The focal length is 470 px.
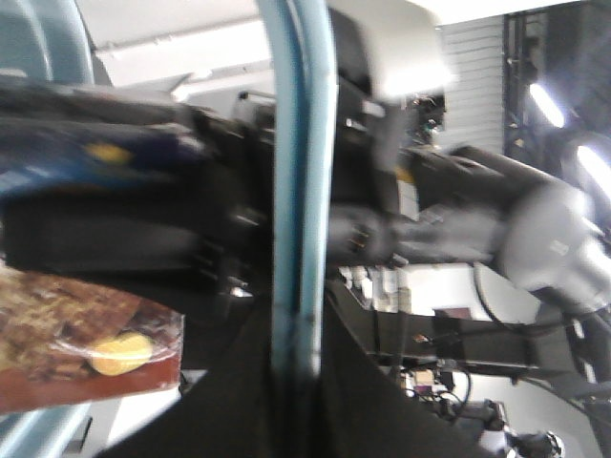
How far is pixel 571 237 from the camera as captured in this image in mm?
277

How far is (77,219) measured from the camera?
0.15 meters

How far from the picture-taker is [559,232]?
10.63 inches

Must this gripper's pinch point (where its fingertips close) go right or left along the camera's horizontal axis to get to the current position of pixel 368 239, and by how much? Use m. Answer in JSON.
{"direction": "right", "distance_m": 0.033}

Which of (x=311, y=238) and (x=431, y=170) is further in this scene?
(x=431, y=170)

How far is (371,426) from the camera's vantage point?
0.06m

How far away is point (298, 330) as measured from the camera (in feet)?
0.30

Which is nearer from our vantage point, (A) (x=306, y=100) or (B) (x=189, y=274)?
(A) (x=306, y=100)

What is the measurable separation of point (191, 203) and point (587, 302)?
11.32 inches

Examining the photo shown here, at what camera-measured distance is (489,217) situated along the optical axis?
0.797ft

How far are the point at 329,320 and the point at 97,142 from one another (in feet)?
0.34

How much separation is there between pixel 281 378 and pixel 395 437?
3.0 centimetres

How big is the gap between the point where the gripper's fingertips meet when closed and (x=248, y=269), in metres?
0.06

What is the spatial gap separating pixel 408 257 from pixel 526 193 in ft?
0.26

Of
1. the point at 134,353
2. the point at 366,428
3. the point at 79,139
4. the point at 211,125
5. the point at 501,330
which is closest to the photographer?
the point at 366,428

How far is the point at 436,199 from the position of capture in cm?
23.6

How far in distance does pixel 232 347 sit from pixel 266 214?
0.09 m

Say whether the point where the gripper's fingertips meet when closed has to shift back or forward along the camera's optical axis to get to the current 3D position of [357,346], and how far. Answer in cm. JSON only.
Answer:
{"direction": "back", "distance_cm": 3.2}

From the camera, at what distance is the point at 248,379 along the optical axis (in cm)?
7.8

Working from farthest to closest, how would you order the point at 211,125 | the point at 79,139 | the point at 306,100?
1. the point at 211,125
2. the point at 79,139
3. the point at 306,100

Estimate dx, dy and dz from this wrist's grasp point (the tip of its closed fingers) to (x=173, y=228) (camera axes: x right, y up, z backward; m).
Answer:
(-0.042, 0.024, -0.039)

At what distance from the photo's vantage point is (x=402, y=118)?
0.20 m

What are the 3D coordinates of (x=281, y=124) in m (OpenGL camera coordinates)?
(-0.003, 0.015, -0.086)

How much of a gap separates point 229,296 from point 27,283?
0.09 meters

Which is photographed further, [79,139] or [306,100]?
[79,139]

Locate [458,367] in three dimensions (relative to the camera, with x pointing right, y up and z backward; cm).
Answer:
(15.0, -14.6, -43.6)

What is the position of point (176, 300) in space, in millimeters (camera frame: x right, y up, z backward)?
(-43, -33, -171)
